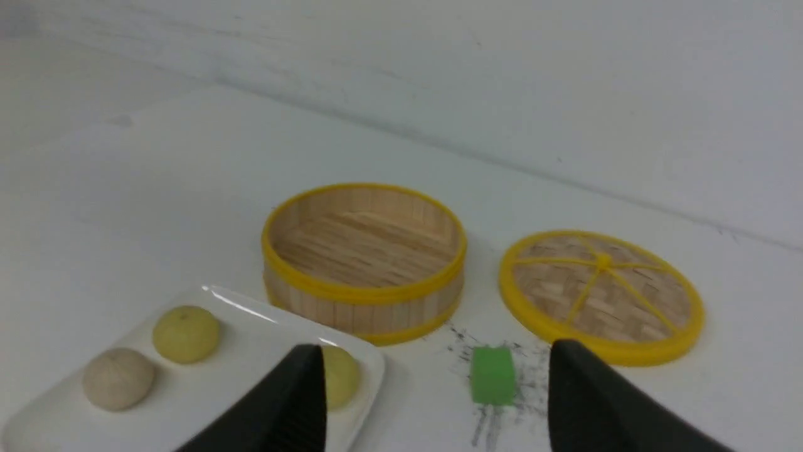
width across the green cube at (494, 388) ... 4 cm
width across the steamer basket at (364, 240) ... 20 cm
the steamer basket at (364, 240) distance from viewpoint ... 67 cm
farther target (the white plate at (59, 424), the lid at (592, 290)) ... The lid
